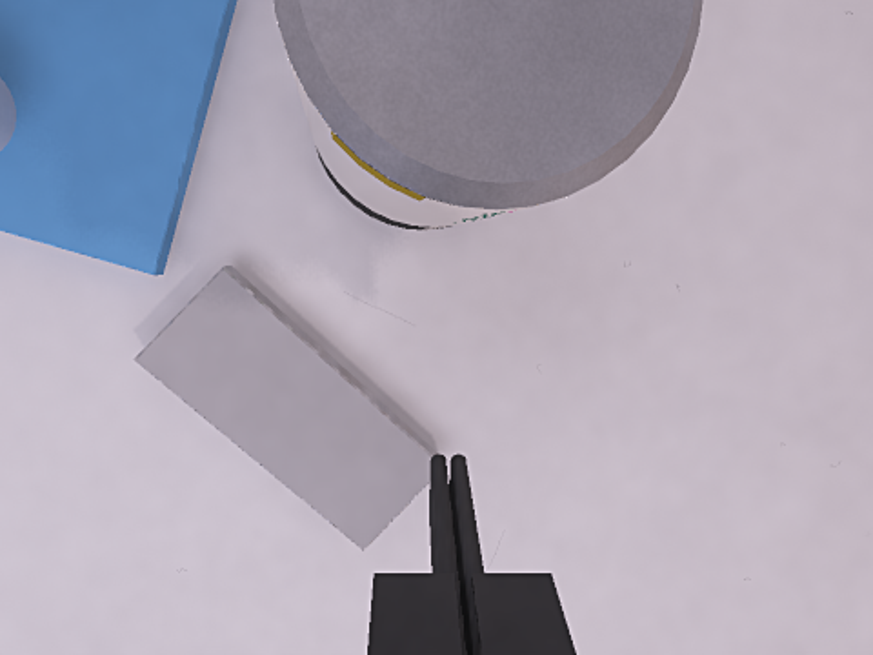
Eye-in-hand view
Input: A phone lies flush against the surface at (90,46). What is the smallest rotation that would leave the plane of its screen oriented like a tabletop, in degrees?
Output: ~0°
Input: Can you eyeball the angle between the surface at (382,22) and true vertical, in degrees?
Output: ~90°
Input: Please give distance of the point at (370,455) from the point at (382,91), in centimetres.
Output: ~13.6cm
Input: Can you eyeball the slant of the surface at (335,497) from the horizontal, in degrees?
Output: ~0°
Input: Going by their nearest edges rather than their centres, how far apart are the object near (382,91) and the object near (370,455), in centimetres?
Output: ~4.4cm
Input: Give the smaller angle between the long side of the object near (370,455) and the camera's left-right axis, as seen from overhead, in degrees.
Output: ~45°
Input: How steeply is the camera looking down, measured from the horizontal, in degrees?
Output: ~78°
